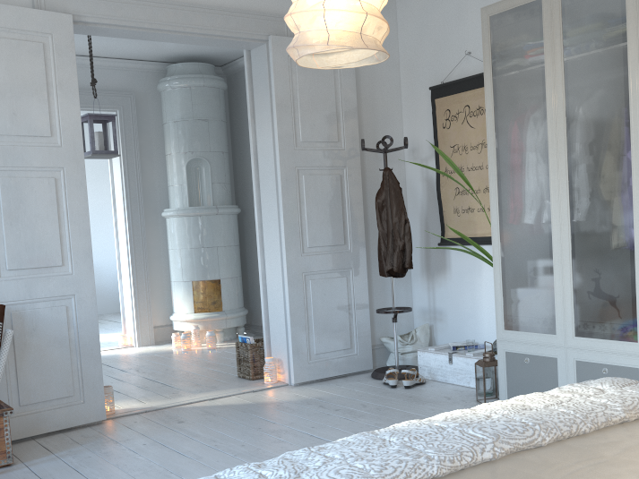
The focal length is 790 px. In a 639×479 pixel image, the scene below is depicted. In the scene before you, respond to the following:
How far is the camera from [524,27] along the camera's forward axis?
6951 mm

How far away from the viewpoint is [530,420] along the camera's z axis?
5.59 ft

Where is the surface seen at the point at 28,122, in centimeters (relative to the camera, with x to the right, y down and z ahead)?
(-158, -63, 446)

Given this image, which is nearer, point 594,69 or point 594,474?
point 594,474

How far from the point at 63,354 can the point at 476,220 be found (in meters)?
2.76

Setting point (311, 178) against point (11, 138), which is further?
point (311, 178)

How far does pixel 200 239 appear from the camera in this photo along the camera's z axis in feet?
25.5

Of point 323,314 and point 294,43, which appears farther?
point 323,314

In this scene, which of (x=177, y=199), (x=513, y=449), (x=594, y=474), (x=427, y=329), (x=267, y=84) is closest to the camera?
(x=594, y=474)

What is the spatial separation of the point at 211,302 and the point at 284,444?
3980 millimetres

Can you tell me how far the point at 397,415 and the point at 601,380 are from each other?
91.3 inches

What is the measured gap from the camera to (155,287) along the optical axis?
8131mm

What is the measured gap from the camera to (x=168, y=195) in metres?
8.23

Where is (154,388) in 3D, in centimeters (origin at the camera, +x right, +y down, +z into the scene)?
(-117, 106, 569)

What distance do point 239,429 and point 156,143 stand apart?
14.8 feet

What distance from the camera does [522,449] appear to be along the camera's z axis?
5.31 feet

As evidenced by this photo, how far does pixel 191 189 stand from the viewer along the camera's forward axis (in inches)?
311

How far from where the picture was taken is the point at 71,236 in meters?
4.60

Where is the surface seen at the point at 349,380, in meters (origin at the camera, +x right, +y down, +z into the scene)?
(0.21, 0.98, 5.48)

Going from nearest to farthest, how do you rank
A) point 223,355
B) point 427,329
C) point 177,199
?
point 427,329
point 223,355
point 177,199

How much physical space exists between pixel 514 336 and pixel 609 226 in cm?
198

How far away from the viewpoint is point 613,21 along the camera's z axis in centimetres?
591

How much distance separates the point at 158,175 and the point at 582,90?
13.8 feet
